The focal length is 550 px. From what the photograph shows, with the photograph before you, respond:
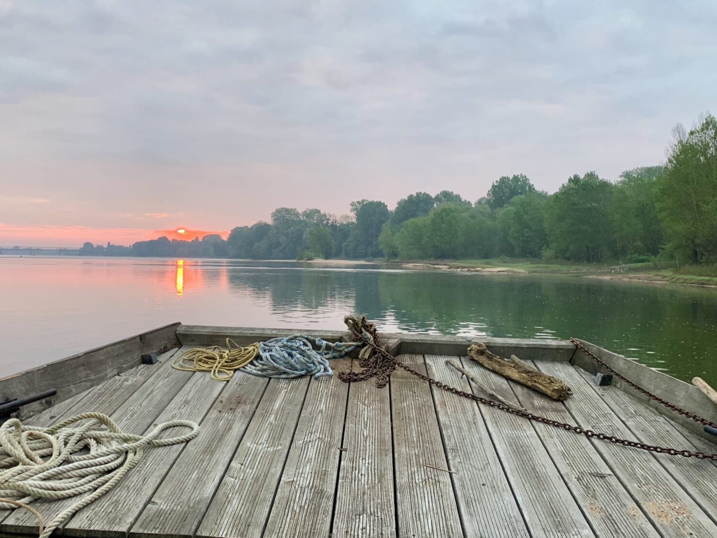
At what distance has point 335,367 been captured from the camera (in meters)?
4.72

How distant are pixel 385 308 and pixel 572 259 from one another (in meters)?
54.0

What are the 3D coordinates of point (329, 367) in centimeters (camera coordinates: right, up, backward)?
(-25, -82, -459)

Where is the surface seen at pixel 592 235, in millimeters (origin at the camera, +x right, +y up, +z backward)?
(28334, 4158, -68182)

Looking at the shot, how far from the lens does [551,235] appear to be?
72.0 metres

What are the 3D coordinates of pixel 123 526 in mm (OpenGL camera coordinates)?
(-986, -1075, -2282)

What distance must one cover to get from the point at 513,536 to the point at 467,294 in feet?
108

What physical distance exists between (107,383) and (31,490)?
70.7 inches

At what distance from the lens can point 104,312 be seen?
23590mm

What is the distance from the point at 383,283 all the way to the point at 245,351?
42874mm

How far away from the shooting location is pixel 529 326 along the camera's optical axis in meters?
20.0

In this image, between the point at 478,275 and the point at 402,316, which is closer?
the point at 402,316

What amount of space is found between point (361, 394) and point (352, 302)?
25.8m

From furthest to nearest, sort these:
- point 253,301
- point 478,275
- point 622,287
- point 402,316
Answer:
point 478,275 > point 622,287 > point 253,301 > point 402,316

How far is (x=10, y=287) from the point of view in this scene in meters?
35.9

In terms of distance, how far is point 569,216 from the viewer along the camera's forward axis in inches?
2681

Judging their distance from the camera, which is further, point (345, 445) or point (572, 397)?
point (572, 397)

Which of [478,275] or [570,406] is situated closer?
[570,406]

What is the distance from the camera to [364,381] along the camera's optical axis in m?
4.38

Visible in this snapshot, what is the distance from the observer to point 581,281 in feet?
160

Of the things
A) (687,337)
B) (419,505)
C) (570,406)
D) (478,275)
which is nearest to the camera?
(419,505)

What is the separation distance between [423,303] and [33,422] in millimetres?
25925

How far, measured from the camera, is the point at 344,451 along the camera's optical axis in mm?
3170
